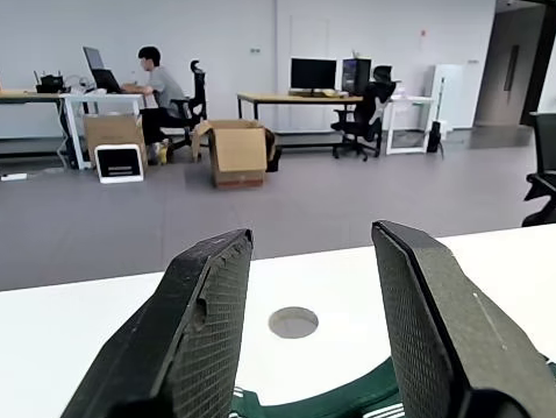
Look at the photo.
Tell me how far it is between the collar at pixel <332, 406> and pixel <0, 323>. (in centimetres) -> 34
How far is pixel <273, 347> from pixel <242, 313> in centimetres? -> 28
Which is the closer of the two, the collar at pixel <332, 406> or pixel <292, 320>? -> collar at pixel <332, 406>
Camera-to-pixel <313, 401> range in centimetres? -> 27
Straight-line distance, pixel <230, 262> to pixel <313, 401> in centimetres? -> 24
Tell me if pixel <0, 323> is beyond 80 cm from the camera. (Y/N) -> N
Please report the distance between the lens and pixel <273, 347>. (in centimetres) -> 34
